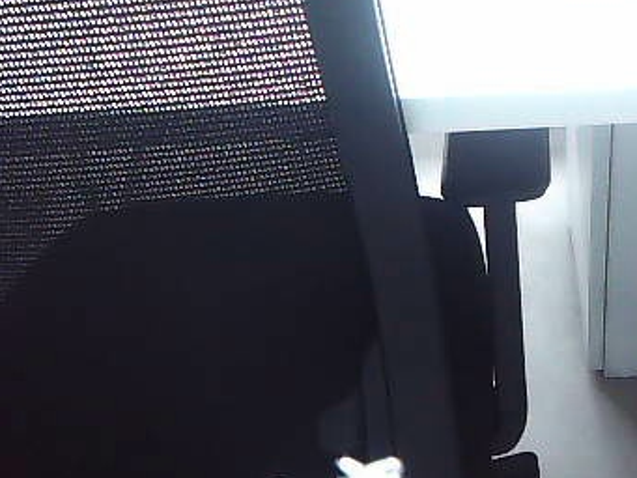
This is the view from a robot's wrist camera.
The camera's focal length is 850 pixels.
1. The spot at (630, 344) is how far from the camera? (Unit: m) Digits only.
1.179
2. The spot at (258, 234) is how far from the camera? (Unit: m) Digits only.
0.522
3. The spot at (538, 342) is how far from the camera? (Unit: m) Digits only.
1.272
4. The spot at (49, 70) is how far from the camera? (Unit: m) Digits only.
0.456
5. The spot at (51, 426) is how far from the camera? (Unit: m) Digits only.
0.639
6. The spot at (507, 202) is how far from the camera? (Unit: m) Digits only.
0.597
